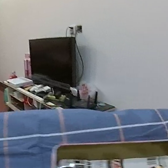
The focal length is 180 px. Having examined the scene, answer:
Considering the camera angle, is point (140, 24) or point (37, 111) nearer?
point (37, 111)

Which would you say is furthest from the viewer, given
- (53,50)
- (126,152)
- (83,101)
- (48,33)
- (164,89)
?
(48,33)

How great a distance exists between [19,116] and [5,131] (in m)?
0.034

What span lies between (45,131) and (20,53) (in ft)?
8.686

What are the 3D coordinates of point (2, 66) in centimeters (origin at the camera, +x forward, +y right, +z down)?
(344.5, -166.8, -43.1)

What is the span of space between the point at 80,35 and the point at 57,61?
336 mm

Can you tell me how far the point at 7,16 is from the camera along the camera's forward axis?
2904 mm

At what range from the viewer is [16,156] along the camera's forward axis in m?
0.227

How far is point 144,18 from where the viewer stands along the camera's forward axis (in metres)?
1.137

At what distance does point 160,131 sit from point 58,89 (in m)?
1.429

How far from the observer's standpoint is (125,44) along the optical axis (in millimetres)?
1291

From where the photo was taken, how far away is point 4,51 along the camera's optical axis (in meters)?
3.220

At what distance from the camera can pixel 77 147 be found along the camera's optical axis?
0.222 m

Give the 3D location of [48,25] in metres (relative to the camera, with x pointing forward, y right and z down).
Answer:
(1.990, -0.391, -0.710)

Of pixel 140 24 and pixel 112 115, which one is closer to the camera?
pixel 112 115

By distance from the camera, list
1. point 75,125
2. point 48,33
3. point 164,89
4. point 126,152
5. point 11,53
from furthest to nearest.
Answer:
point 11,53 > point 48,33 > point 164,89 > point 75,125 > point 126,152

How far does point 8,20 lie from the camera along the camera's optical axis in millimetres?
2900

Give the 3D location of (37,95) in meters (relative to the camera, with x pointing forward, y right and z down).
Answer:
(1.648, -0.438, 0.099)

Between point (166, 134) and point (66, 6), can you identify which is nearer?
point (166, 134)

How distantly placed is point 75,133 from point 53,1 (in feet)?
6.348

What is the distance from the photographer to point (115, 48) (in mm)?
1367

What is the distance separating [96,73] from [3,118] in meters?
1.317

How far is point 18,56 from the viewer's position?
2735mm
